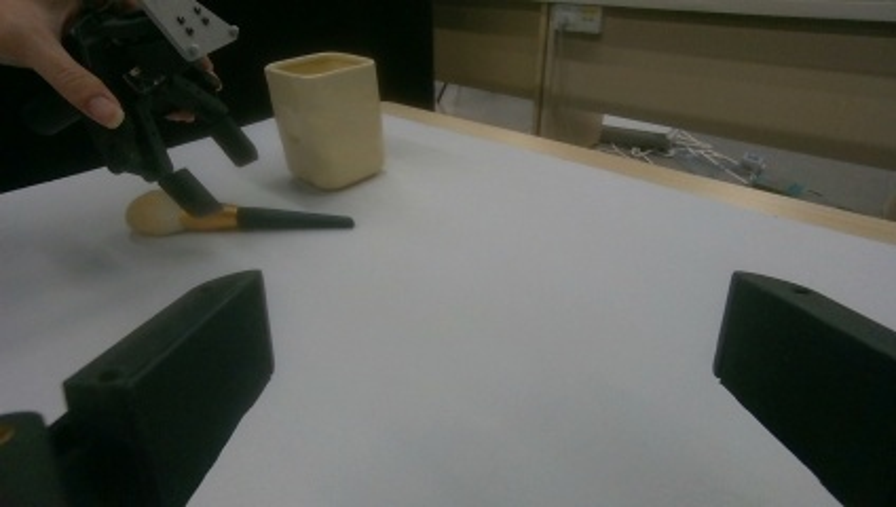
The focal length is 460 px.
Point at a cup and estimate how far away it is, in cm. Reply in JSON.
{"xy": [322, 85], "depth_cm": 38.1}
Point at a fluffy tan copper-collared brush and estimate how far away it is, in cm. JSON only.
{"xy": [157, 216], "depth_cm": 36.4}
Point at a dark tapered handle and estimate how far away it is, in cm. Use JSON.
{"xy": [256, 218], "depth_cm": 37.5}
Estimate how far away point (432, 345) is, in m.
0.273
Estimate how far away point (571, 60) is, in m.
1.584
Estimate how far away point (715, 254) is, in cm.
34.4
